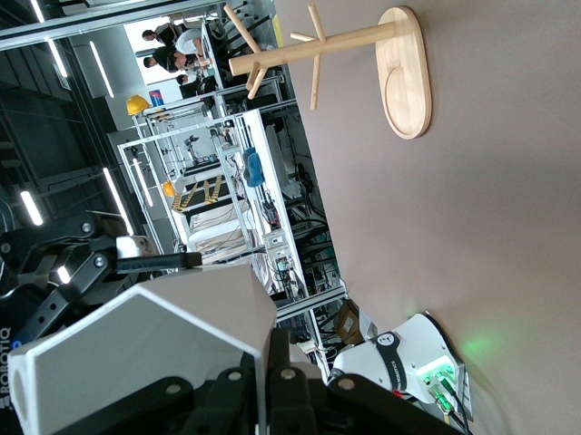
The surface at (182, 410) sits 106 mm from the camera.
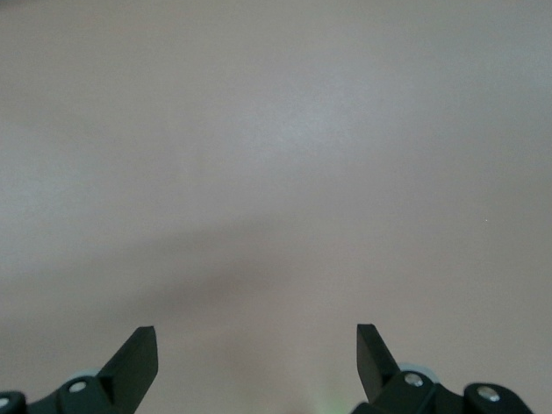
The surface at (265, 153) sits 636 mm from the camera.
